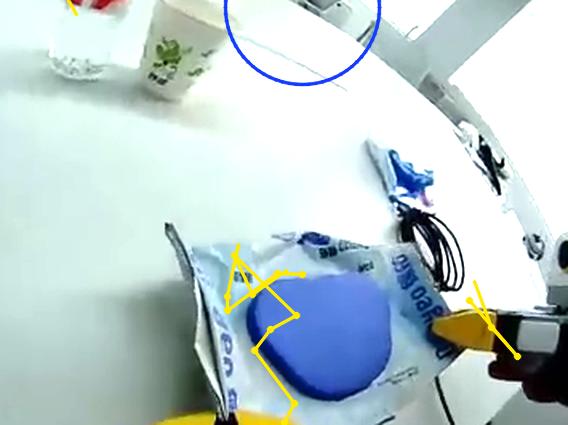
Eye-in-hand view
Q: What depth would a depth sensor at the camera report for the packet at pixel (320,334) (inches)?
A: ~6.7 inches
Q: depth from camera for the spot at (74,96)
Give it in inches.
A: ~8.0 inches
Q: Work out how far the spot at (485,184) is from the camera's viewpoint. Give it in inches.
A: ~47.2 inches
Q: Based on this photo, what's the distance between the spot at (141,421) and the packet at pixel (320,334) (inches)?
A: ~4.0 inches
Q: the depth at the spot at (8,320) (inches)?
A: ~4.2 inches
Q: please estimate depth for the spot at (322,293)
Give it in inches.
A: ~7.5 inches
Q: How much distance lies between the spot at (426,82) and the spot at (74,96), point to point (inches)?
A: ~93.3 inches
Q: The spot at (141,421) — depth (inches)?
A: ~4.7 inches
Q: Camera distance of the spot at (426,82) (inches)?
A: ~82.4 inches
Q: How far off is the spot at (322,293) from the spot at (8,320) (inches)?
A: ~6.5 inches
